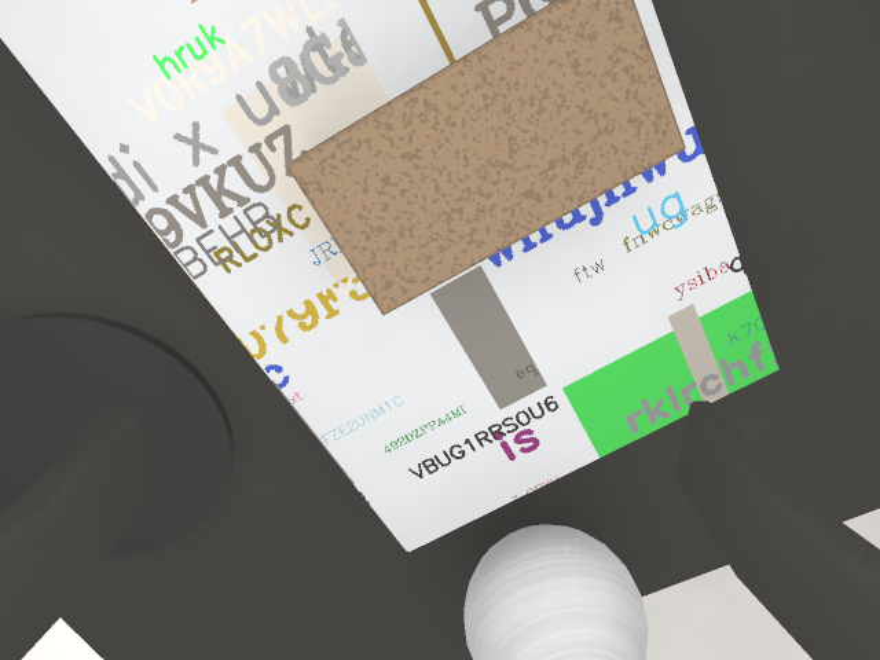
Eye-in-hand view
How far forward along the gripper's axis does the box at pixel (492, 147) sit relative to the gripper's fingertips? -> 3.5 centimetres
Say how far the tool tip is from the ball. -> 9.5 centimetres
Forward distance along the tool axis, fingertips to the book? -> 5.8 centimetres
Quick check: fingertips to the spot at pixel (365, 171), along the approach axis, how far? -> 3.3 centimetres
The spot at pixel (365, 171) is to the right of the end effector, true? -> no
